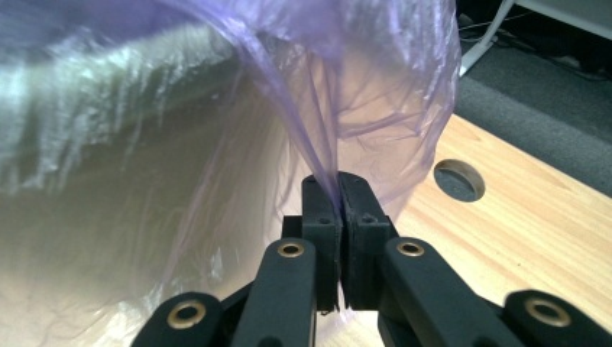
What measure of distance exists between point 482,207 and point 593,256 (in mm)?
95

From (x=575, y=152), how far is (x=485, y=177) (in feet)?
4.33

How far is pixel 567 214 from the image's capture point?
0.29 meters

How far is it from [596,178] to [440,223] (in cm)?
134.8

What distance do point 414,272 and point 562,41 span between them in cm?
207.9

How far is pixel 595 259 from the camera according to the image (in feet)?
0.87

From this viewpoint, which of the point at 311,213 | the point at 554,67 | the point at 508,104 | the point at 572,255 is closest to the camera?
the point at 311,213

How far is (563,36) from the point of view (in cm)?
155.5

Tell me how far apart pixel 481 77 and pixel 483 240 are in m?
1.50

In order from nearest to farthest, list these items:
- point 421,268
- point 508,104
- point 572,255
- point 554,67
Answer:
point 421,268
point 572,255
point 508,104
point 554,67

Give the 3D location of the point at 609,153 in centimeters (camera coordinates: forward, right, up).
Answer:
(127.0, 122.7, 7.9)

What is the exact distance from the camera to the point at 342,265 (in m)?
0.08

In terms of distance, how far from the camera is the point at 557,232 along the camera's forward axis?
277mm

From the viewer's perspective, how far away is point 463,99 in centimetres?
139.3

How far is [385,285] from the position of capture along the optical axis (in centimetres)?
7.2

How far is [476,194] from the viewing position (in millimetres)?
293

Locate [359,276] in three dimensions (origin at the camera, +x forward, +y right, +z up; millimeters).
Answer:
(78, 13, -26)

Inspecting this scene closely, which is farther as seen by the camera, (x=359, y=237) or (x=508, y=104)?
(x=508, y=104)

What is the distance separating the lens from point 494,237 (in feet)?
0.88

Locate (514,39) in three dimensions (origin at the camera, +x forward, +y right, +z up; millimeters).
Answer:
(1669, 1112, 714)

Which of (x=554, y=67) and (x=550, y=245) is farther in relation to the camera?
(x=554, y=67)
